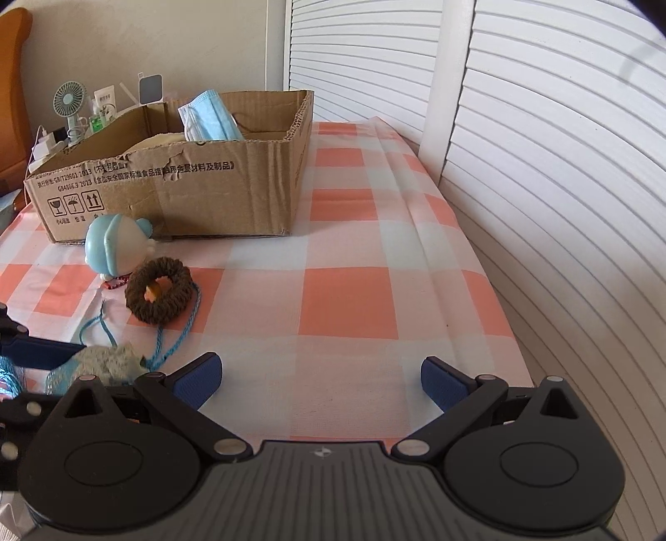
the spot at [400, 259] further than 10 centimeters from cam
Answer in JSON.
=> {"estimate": true}
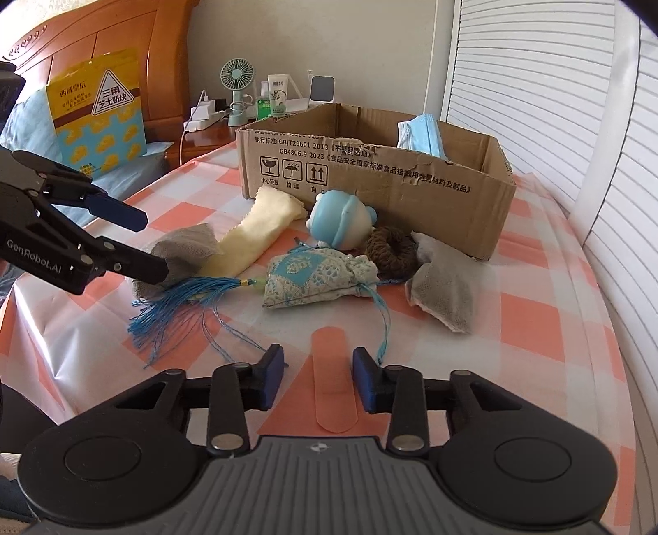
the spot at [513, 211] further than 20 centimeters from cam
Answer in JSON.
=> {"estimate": true}
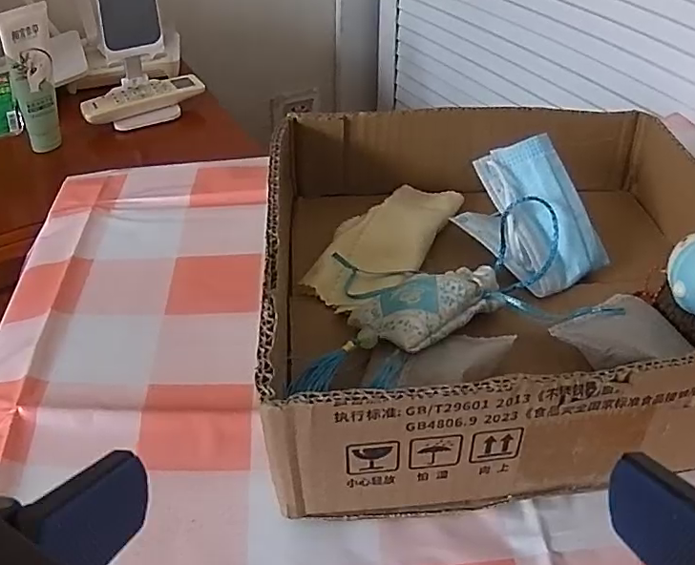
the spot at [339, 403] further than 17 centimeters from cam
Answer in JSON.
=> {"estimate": true}
